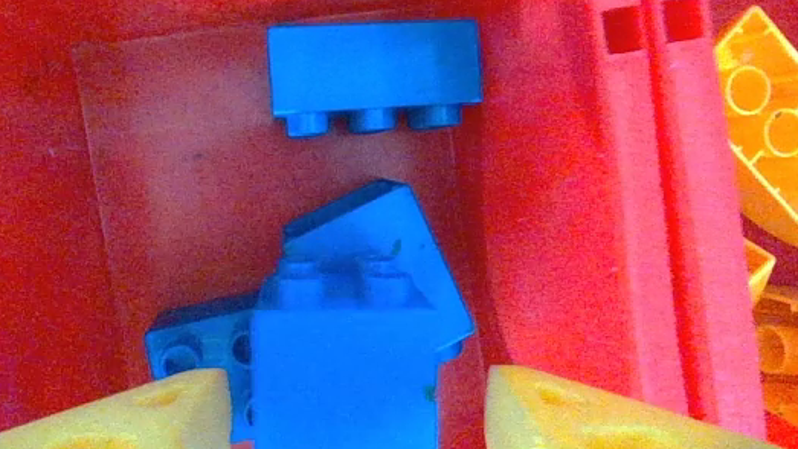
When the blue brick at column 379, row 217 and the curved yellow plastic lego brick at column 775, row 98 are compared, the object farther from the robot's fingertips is the curved yellow plastic lego brick.
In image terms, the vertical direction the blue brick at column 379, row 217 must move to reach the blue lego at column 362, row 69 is up.
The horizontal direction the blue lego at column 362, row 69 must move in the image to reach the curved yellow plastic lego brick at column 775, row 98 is right.
